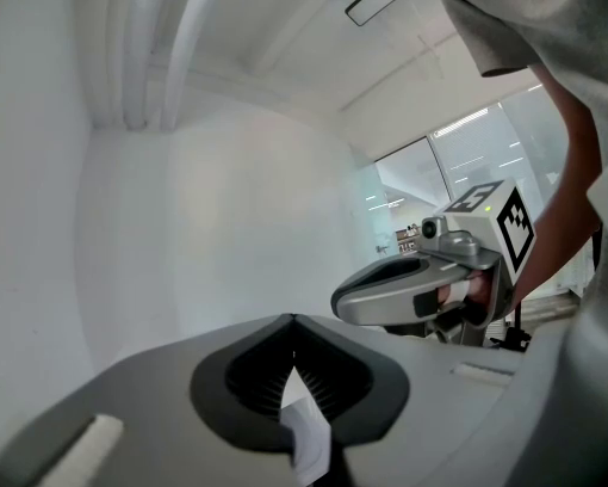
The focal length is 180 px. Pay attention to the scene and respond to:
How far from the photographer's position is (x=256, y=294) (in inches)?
41.60

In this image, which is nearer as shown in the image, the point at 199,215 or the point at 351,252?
the point at 199,215

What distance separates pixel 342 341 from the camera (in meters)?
0.074

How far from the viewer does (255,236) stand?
1106 millimetres

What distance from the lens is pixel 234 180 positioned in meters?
1.067

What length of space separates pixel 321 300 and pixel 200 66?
7.105 feet

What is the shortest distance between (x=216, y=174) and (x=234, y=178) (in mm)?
118

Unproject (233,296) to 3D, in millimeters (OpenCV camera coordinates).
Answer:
(-400, 309, 973)

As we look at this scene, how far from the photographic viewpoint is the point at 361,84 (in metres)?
1.655

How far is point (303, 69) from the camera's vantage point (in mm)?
1367

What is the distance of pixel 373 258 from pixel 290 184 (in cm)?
118.8

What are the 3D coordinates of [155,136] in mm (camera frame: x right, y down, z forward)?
(-894, -626, 771)

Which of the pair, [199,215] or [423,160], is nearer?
[199,215]

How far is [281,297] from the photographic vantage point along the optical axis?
115.4 centimetres

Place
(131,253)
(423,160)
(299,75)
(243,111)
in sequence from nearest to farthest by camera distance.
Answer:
(131,253)
(243,111)
(299,75)
(423,160)

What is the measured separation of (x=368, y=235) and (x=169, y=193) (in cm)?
180.5

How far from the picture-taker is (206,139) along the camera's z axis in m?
0.973

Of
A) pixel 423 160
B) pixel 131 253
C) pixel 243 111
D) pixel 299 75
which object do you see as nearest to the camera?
pixel 131 253

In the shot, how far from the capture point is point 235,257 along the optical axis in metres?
1.014

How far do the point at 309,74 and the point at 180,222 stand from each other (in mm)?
1921

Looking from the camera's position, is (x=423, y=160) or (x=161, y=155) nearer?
(x=161, y=155)

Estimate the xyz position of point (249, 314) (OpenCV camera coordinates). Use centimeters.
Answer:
(-31.5, 42.4, 101.2)

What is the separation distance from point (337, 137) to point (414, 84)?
121.2 cm
